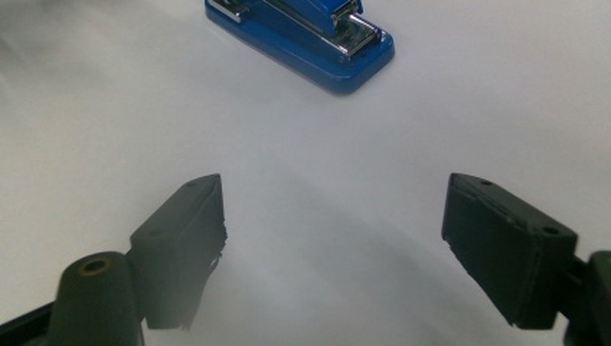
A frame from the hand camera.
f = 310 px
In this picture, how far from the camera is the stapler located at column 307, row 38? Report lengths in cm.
17.3 cm
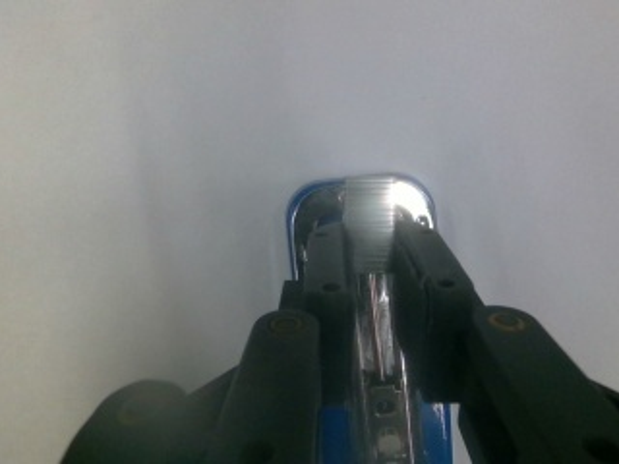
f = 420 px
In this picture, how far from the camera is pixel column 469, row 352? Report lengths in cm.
6.9 cm
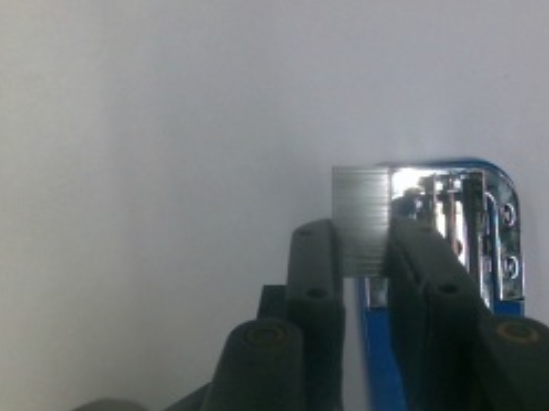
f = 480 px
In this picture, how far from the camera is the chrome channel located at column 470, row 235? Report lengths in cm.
15.0 cm
